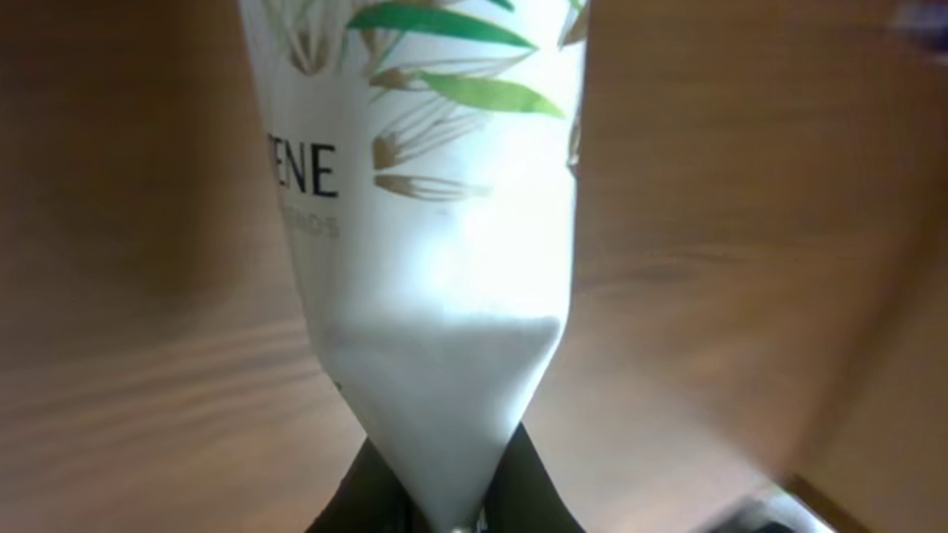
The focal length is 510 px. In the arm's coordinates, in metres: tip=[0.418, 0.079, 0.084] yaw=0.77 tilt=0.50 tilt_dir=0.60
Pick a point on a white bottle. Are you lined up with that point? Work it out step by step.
White bottle: pixel (417, 59)
Where the gripper would land: (304, 230)
Gap right in the image ≈ -0.002 m
Gap up in the image ≈ 0.066 m
Image right, in the arm's axes = (cos(yaw), sin(yaw)) = (cos(0.77), sin(0.77)) = (0.718, 0.696)
Image up, in the arm's axes = (-sin(yaw), cos(yaw)) = (-0.696, 0.718)
Move = gap right × image right + gap up × image up = -0.002 × (0.718, 0.696) + 0.066 × (-0.696, 0.718) = (-0.047, 0.046) m
Goal = tip + move = (0.418, 0.079) + (-0.047, 0.046) = (0.371, 0.125) m
Distance to move = √((-0.047)² + 0.046²) = 0.066 m
Lined up (within 0.02 m)? 0.066 ≥ 0.02, so no
